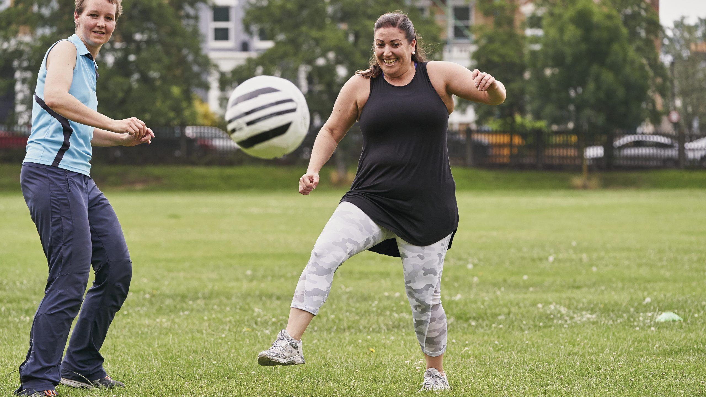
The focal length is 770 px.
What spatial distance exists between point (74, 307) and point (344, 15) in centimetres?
3314

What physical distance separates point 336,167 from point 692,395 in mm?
32442

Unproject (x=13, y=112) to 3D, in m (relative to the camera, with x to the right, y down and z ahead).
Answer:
(-15.87, -4.00, 35.81)

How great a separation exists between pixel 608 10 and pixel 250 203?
814 inches

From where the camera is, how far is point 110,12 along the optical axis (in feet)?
14.0

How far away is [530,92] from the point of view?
122ft

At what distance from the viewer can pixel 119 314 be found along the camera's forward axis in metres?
7.21

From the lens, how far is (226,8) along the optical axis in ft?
170

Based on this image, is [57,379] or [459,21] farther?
[459,21]

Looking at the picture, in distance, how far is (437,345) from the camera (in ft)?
15.0

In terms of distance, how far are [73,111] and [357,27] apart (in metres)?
32.1

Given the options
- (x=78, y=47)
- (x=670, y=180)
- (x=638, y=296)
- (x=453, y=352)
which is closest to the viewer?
(x=78, y=47)

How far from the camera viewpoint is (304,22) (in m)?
35.5

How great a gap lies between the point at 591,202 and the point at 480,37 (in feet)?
63.9

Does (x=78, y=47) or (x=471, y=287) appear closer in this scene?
(x=78, y=47)

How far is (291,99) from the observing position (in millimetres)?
5793

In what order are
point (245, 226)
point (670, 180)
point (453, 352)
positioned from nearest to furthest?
point (453, 352)
point (245, 226)
point (670, 180)

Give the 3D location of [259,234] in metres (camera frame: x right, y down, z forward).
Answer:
(-1.84, 0.71, 15.09)

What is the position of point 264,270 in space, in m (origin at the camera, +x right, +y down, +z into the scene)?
(-1.19, 0.96, 10.28)

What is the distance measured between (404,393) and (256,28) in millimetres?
34035

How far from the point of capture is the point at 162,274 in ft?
32.5

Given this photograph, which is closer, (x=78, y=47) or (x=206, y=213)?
(x=78, y=47)

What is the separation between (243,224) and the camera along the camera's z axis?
677 inches
